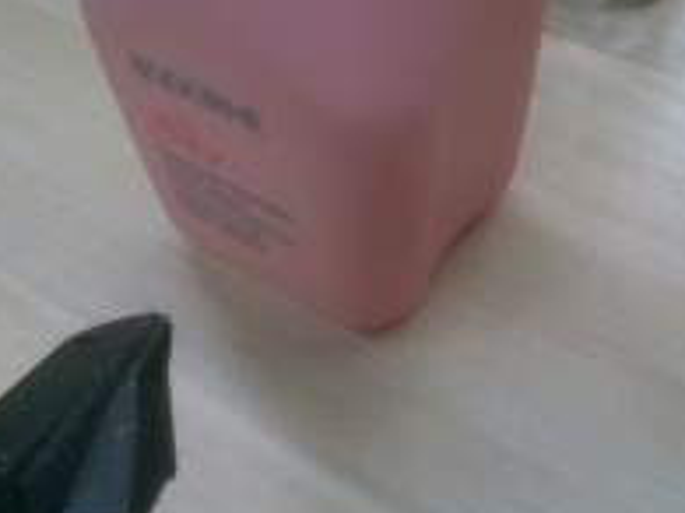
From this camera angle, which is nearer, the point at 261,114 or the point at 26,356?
the point at 261,114

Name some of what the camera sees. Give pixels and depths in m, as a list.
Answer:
- pink bottle (317, 93): 0.118 m

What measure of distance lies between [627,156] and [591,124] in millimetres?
14

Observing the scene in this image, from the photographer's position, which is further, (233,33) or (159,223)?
(159,223)

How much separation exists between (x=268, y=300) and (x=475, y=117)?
0.066m

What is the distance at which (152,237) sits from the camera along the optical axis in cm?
19.4

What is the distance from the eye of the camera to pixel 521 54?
14.6cm

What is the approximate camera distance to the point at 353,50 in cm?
11.3

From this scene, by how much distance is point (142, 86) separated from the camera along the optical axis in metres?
0.142

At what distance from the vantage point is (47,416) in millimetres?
73

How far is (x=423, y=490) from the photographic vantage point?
0.494 feet

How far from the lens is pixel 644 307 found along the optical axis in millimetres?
171

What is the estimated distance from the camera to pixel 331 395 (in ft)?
0.540

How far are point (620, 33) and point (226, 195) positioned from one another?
5.49 inches

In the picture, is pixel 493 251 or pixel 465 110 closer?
pixel 465 110

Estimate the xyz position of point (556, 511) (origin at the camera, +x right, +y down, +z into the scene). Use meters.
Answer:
(0.042, 0.050, 0.146)

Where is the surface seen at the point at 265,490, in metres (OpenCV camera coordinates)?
(-0.015, 0.047, 0.153)

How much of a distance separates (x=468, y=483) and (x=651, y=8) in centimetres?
16.2
